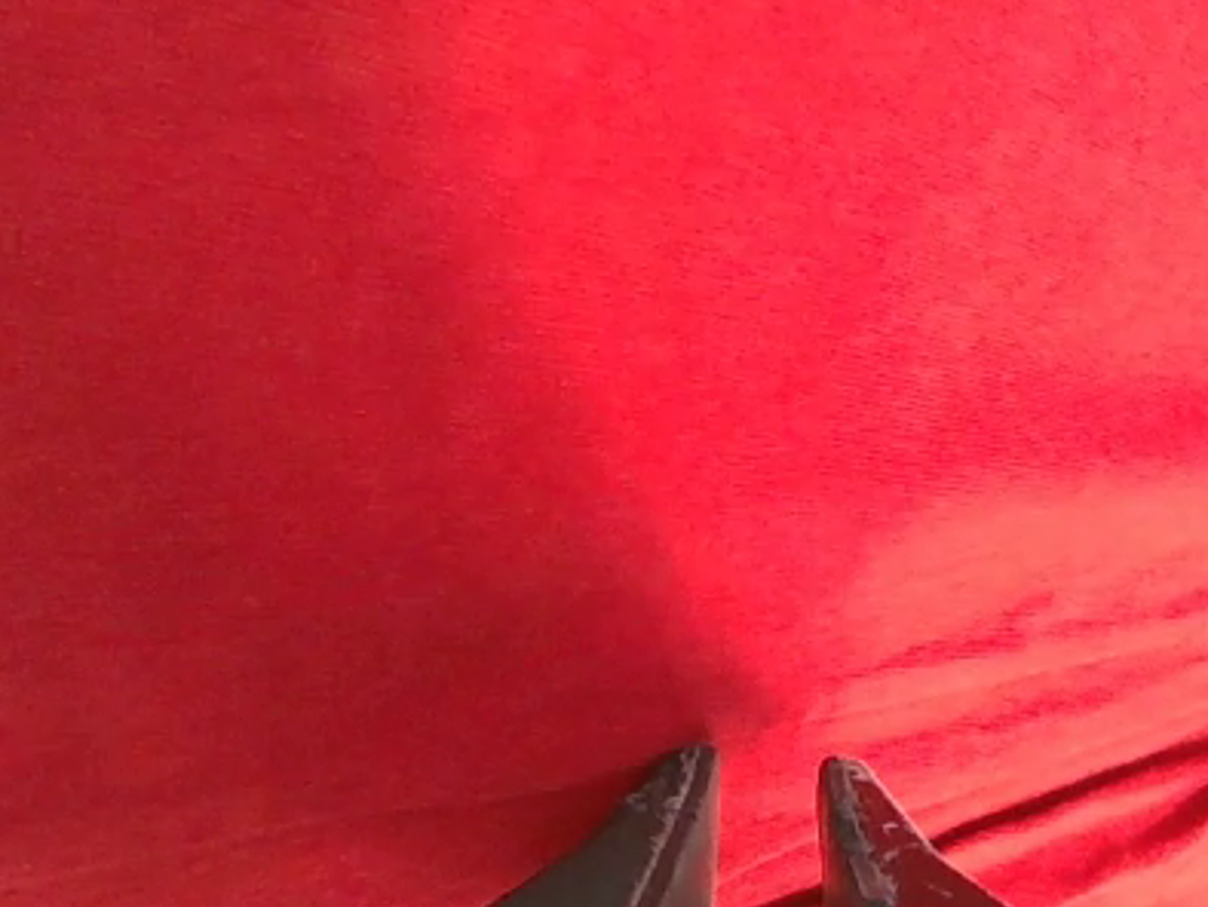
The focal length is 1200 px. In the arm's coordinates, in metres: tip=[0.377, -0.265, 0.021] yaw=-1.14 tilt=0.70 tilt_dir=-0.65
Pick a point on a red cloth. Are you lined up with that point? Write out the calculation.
Red cloth: pixel (1093, 356)
Where the gripper would land, going straight down: (744, 772)
Error right in the image: about 0.052 m
Error up in the image: about 0.046 m
Image right, in the arm's axes = (cos(yaw), sin(yaw)) = (cos(-1.14), sin(-1.14)) = (0.418, -0.909)
Image up, in the arm's axes = (-sin(yaw), cos(yaw)) = (0.909, 0.418)
Move = error right * image right + error up * image up = 0.052 * (0.418, -0.909) + 0.046 * (0.909, 0.418) = (0.064, -0.028) m
Goal = tip + move = (0.377, -0.265) + (0.064, -0.028) = (0.441, -0.293) m
Distance to move = sqrt(0.064^2 + (-0.028)^2) = 0.070 m
Lined up (within 0.02 m)? 0.070 >= 0.02, so no
